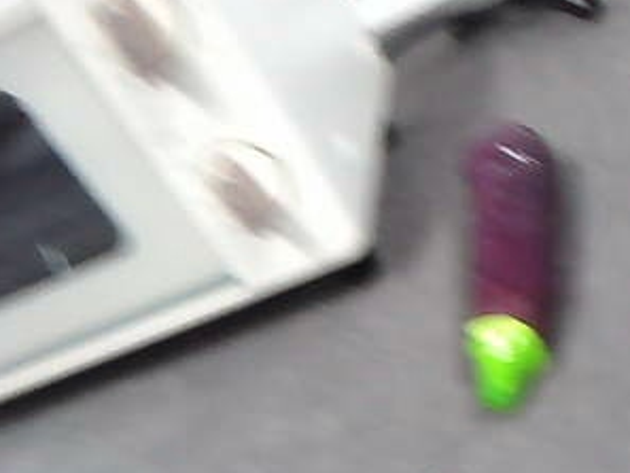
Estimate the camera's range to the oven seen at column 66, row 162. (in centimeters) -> That's 43.7 centimeters.
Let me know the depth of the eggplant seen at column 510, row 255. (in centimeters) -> Around 37.1 centimeters.
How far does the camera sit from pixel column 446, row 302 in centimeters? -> Maybe 42.5 centimeters.
